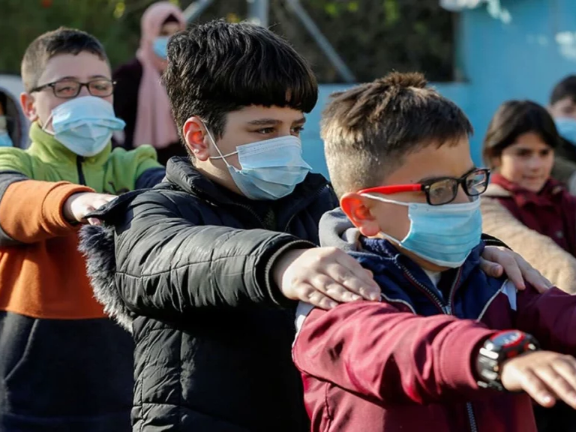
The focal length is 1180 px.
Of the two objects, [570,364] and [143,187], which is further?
[143,187]

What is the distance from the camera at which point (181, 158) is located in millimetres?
3082

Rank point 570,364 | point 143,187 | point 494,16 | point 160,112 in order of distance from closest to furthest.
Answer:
point 570,364 < point 143,187 < point 160,112 < point 494,16

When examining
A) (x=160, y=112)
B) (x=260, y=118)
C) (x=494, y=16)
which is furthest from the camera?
(x=494, y=16)

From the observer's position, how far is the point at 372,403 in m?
2.43

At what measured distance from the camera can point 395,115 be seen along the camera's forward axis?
99.8 inches

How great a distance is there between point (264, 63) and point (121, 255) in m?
0.62

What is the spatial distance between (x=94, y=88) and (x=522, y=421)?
92.7 inches

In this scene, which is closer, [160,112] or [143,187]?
[143,187]

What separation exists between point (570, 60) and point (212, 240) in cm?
989

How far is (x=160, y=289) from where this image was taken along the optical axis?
2568mm

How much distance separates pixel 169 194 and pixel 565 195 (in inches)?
122

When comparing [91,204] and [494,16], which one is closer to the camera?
[91,204]

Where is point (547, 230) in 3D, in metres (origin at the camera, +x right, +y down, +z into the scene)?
(1.19, 0.07, 5.40)

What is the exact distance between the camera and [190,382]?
2768 millimetres

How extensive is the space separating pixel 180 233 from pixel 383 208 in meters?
0.44

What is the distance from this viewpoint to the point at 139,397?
113 inches

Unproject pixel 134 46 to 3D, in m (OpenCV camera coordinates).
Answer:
(-1.77, -1.96, 13.60)

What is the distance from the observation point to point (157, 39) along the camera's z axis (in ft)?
25.2

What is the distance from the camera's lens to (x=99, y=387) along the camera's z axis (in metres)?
3.90

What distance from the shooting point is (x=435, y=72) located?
45.5ft

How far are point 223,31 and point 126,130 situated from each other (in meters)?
4.49

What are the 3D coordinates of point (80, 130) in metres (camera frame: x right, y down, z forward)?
(-0.73, -0.30, 4.14)
